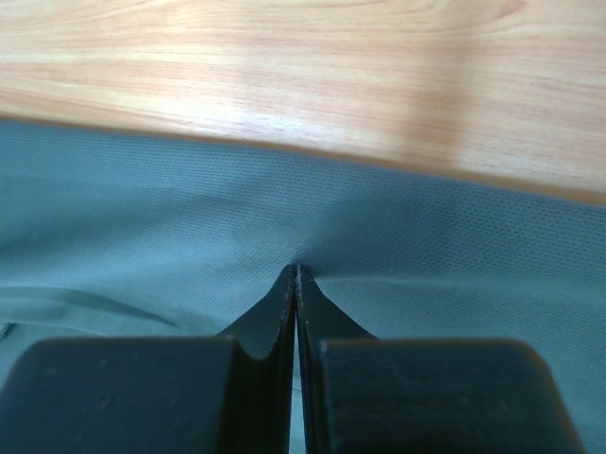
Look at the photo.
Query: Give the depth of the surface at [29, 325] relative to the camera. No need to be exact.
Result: Roughly 0.22 m.
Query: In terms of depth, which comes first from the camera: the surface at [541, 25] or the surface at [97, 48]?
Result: The surface at [541, 25].
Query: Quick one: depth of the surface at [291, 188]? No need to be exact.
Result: Roughly 0.14 m.
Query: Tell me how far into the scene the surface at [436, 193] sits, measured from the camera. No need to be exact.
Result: Roughly 0.13 m.
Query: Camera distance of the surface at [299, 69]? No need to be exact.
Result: Roughly 0.13 m.
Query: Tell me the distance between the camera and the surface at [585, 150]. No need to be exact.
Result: Roughly 0.11 m.
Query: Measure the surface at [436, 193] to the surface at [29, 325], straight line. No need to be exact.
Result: Roughly 0.24 m.
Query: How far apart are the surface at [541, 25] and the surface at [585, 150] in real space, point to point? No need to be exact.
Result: Roughly 0.04 m.
